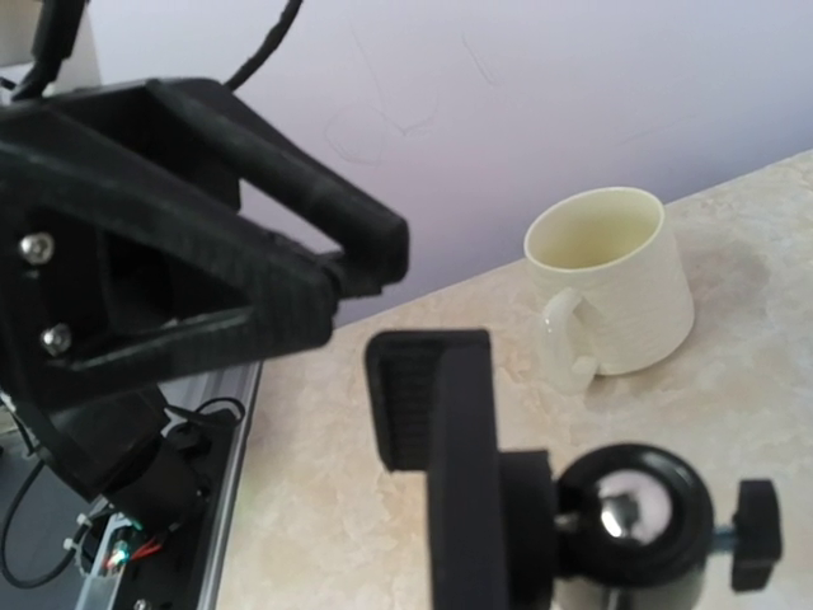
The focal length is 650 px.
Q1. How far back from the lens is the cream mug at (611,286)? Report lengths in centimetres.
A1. I'd estimate 36.5 centimetres.

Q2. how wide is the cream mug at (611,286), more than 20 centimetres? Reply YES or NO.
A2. NO

